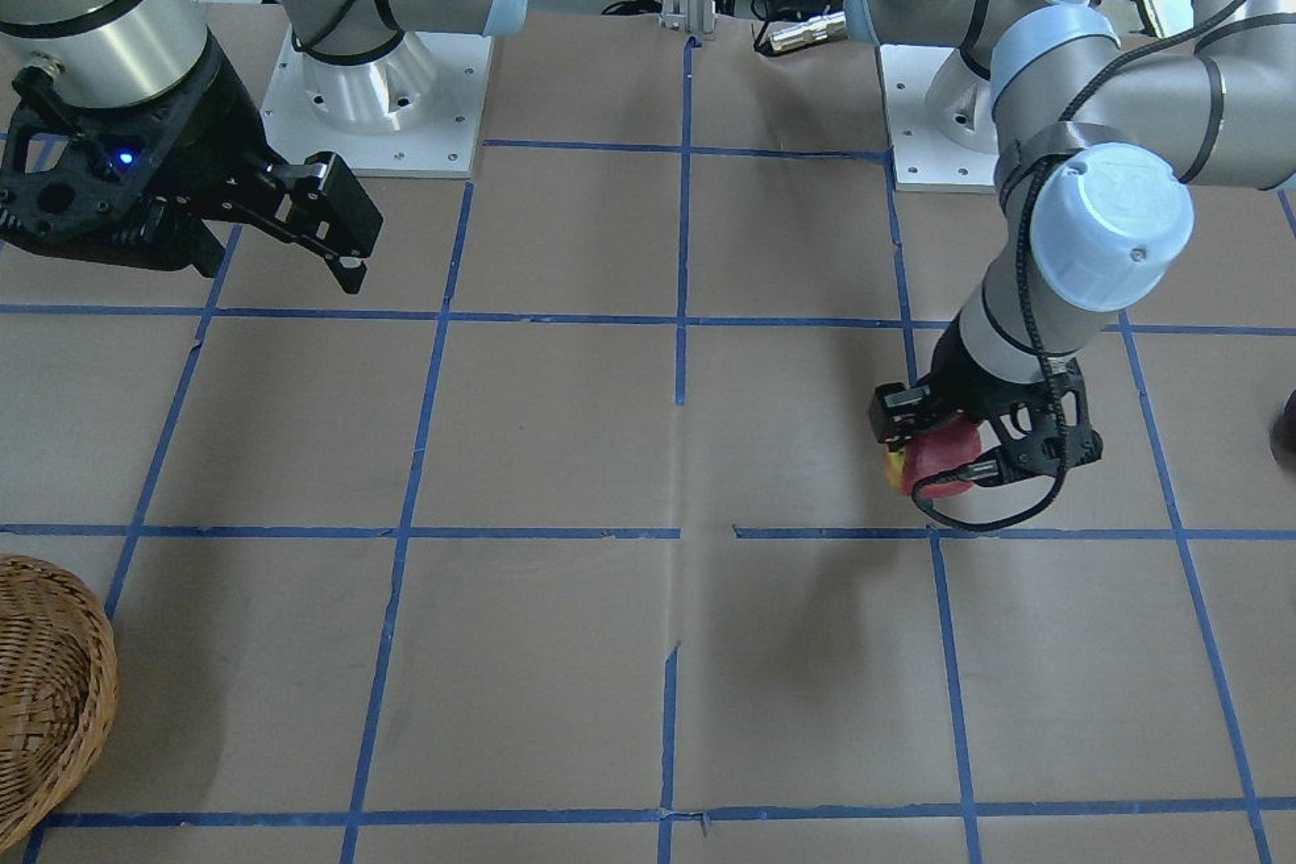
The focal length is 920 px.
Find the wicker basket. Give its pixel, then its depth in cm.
(11, 664), 74.8 cm
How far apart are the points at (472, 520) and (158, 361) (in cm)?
37.1
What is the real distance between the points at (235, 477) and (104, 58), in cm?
56.6
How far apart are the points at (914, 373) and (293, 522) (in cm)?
61.4
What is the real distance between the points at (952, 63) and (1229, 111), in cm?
60.0
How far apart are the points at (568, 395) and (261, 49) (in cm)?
64.9
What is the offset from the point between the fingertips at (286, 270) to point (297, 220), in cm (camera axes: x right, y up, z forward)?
3.9, 1.9, -6.4
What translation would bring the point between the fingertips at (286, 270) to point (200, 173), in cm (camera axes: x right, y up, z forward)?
2.1, 3.1, -12.4
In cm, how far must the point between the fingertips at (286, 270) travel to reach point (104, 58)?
20.0
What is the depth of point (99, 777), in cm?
72.5
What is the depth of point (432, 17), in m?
0.941
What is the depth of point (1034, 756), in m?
0.771
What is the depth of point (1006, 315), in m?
0.534
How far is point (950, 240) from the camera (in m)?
1.042
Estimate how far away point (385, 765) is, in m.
0.741
